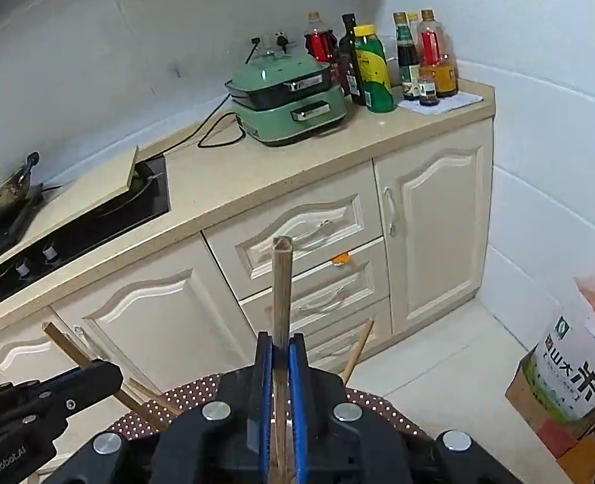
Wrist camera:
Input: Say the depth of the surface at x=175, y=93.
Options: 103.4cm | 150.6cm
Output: 103.4cm
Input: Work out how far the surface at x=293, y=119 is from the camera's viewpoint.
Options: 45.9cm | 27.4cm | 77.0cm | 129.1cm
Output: 77.0cm
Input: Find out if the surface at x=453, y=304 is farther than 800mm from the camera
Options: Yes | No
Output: Yes
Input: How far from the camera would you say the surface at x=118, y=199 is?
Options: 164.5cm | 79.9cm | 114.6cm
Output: 79.9cm
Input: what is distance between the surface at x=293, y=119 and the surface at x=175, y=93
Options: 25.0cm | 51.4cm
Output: 51.4cm
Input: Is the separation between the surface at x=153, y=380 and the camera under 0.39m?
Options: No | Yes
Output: No
